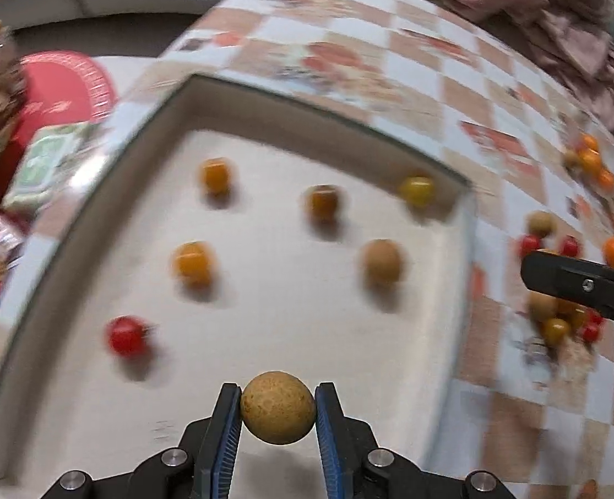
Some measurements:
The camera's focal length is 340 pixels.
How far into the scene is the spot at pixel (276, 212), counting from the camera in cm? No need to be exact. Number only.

20

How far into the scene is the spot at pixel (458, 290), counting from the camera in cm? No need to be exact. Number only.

18

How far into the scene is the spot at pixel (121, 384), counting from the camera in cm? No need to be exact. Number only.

14

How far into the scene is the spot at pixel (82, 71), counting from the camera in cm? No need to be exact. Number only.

49

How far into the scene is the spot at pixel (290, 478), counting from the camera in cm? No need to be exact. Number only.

14

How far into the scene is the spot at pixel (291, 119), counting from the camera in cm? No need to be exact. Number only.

22

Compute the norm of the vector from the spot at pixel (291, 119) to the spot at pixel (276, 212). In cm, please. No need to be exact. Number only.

7

